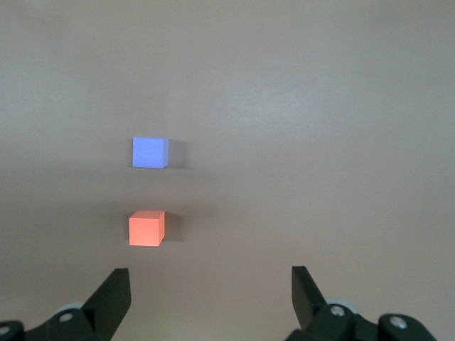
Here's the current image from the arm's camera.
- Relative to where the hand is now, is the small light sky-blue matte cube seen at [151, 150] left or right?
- Left
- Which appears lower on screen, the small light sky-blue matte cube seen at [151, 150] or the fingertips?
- The fingertips
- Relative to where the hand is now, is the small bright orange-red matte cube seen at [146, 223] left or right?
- Left
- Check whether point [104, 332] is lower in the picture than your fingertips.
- Yep
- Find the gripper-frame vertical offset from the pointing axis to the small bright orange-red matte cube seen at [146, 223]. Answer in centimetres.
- Down: 9.6 cm
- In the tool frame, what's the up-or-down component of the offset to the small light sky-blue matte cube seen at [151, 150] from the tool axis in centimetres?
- Up: 5.6 cm
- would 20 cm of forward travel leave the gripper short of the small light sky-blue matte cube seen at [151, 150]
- Yep
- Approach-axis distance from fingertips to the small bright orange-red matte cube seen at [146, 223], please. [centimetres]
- Approx. 40.6 cm
